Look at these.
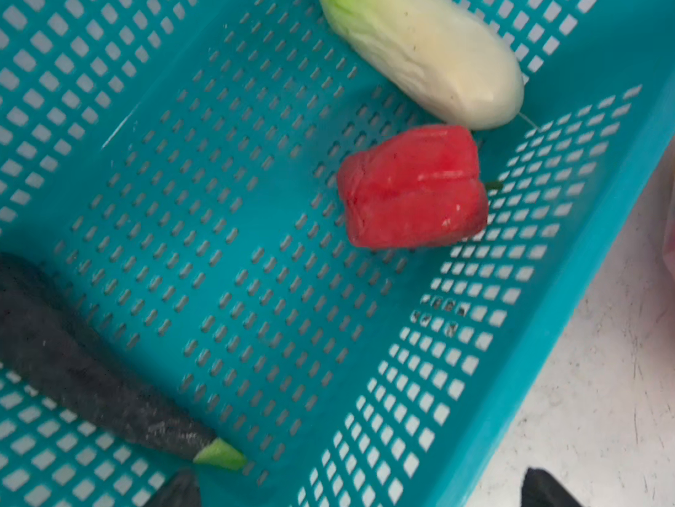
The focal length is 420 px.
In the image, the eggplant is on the left.
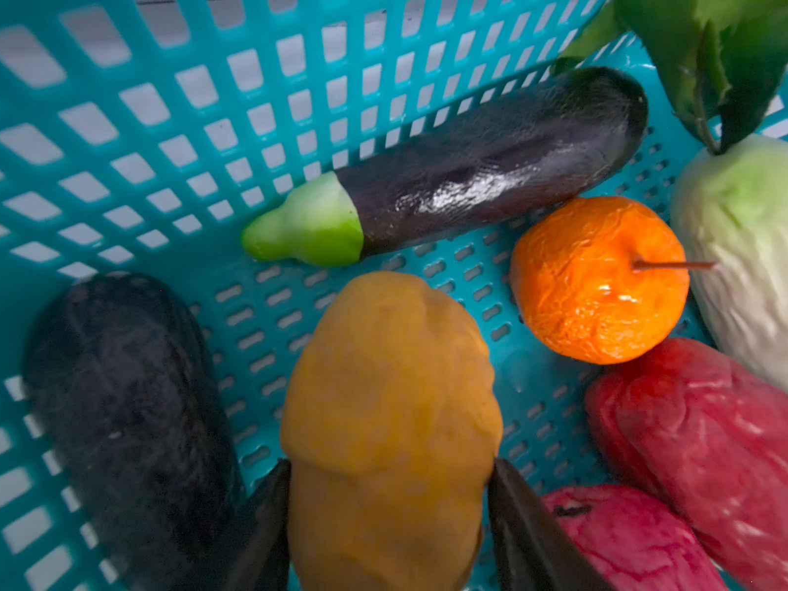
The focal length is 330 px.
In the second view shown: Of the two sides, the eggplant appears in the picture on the right.
